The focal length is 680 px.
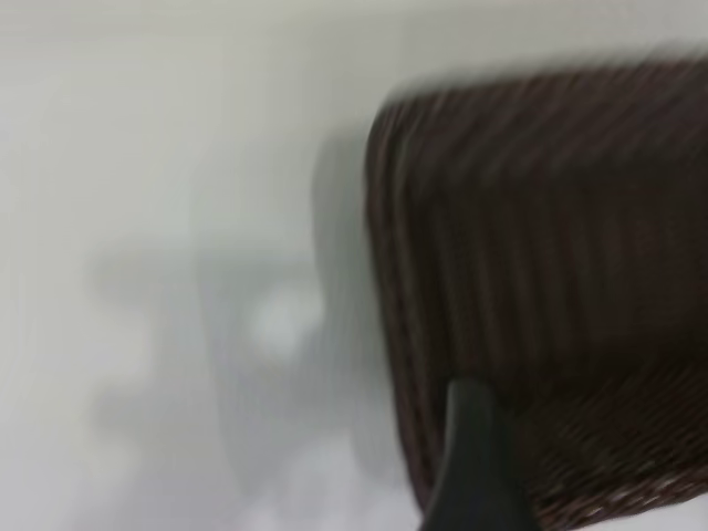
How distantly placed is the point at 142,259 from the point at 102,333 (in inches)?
1.72

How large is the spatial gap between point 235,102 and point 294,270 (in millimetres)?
97

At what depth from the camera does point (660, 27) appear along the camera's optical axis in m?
0.424

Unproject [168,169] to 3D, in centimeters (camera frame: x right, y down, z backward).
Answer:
(-10.3, -5.6, -36.4)

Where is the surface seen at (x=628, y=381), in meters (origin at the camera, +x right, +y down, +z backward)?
(0.157, 0.063, -0.401)

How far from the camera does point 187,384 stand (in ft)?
1.198

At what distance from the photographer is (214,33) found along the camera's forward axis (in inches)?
14.50

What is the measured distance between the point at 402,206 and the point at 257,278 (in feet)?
0.379

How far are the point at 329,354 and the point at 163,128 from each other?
152 mm

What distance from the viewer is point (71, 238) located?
0.355 m

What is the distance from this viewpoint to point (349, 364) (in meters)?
0.383

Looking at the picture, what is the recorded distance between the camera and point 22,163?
0.350 m

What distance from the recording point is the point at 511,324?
1.280ft

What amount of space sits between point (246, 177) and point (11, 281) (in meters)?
0.130

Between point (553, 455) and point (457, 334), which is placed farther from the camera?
point (457, 334)

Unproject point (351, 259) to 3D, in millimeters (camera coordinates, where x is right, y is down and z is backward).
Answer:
(-6, -8, -385)

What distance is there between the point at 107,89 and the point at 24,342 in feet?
0.453

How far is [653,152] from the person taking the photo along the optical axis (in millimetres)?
409

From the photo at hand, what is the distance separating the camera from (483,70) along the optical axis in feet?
1.312

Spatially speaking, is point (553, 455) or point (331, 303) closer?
point (553, 455)
